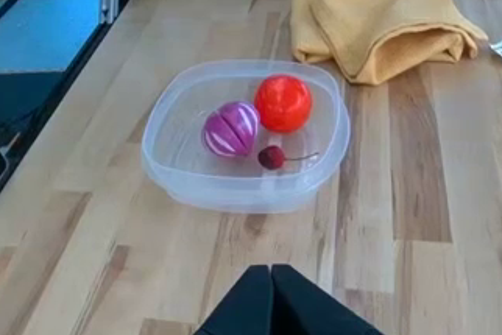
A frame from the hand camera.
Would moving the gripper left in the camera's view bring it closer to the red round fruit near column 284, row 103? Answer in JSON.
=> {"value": "no"}
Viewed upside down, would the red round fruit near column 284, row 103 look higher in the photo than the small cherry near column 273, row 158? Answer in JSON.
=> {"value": "no"}
